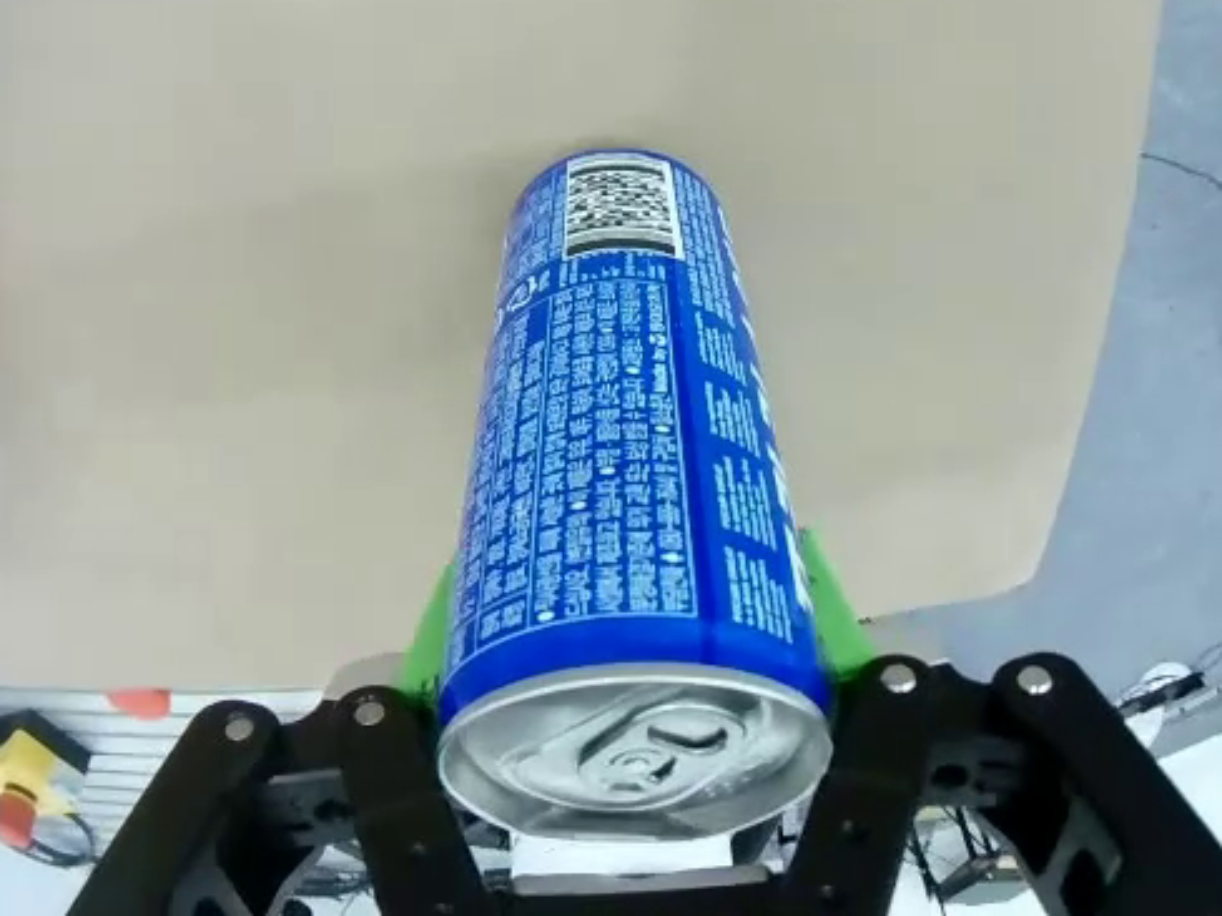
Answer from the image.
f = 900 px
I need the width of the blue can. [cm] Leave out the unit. 5.3
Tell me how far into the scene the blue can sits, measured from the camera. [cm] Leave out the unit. 14.6
